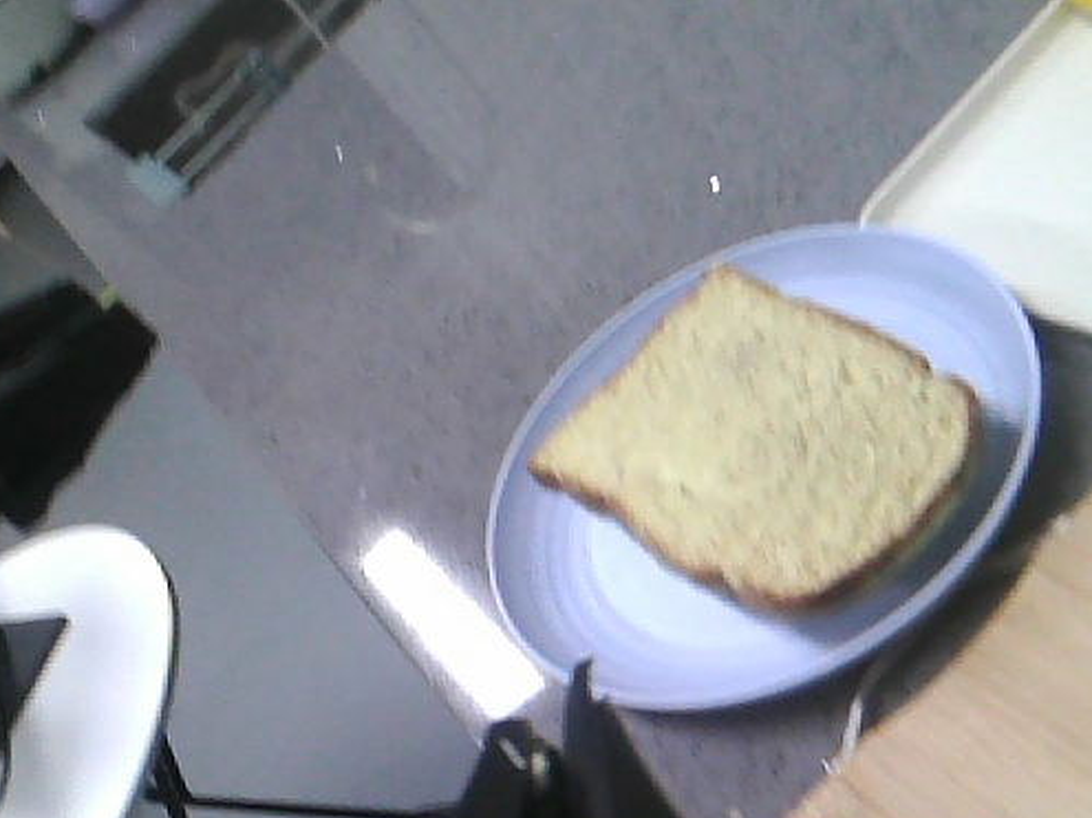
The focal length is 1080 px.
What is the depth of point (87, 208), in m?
1.169
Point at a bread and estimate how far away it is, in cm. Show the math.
Position in the image: (773, 444)
Endpoints: (682, 569), (842, 318)
Size in pixels = √((842 − 682)² + (569 − 318)²) = 298 px
Physical size ≈ 10.3 cm
Distance from the camera = focal length × physical size / size in pixels = 1080 × 10.3 / 298 = 37.3 cm
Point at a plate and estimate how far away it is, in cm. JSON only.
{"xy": [581, 592], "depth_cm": 42.6}
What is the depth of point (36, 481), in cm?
38.5
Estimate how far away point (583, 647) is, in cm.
40.4
